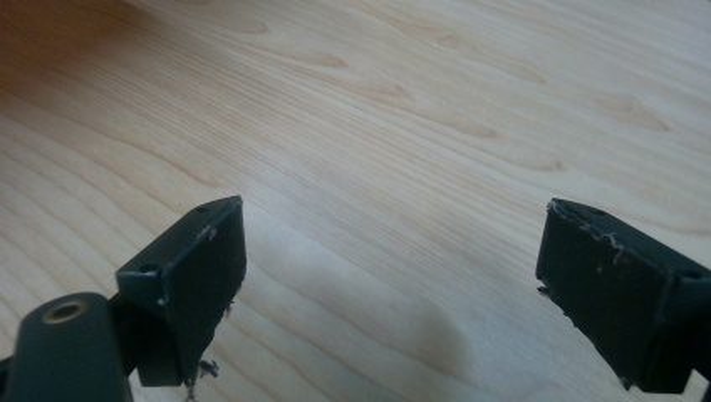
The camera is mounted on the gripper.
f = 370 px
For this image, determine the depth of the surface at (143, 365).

6.6 cm.

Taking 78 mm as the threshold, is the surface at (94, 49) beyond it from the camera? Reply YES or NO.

YES.

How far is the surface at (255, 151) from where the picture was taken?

15.3 cm.

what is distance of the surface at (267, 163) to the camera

15.1 cm.

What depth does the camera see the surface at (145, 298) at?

6.2 cm.

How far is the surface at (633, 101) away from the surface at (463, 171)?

12.7 cm.

